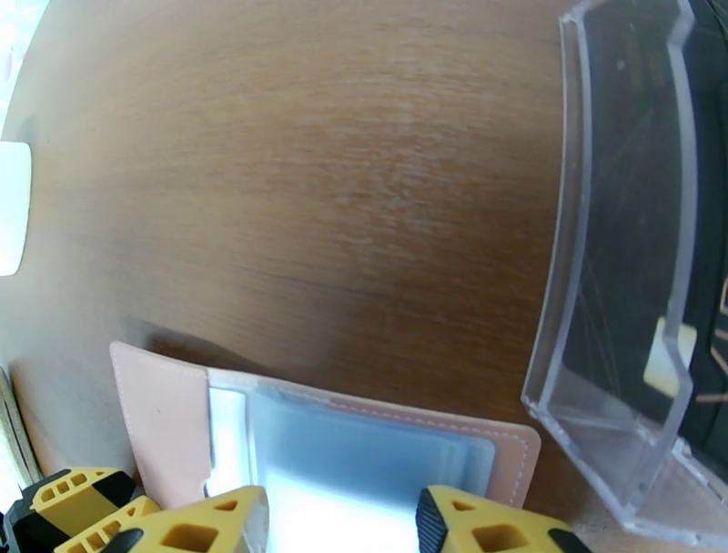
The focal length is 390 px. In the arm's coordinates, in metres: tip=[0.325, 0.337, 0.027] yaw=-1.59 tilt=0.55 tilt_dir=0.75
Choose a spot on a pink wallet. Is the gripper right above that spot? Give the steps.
Pink wallet: at (163, 390)
Spot straight below the gripper: (379, 475)
Error right in the image ≈ -0.082 m
Error up in the image ≈ 0.014 m
Image right, in the arm's axes = (cos(yaw), sin(yaw)) = (cos(-1.59), sin(-1.59)) = (-0.019, -1.000)
Image up, in the arm's axes = (-sin(yaw), cos(yaw)) = (1.000, -0.019)
Move = error right × image right + error up × image up = -0.082 × (-0.019, -1.000) + 0.014 × (1.000, -0.019) = (0.016, 0.082) m
Goal = tip + move = (0.325, 0.337) + (0.016, 0.082) = (0.341, 0.419) m
Distance to move = √(0.016² + 0.082²) = 0.084 m
Lined up (within 0.02 m)? 0.084 ≥ 0.02, so no
